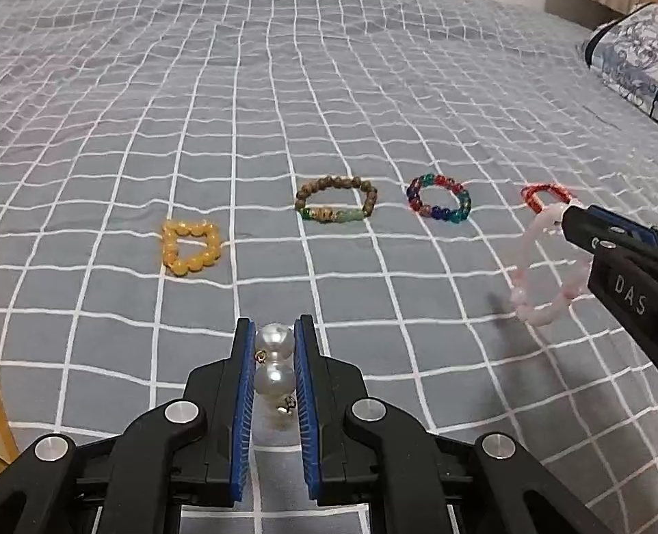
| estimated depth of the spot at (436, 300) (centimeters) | 27.7 |
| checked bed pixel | (344, 72) |
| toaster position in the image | No toaster in view. |
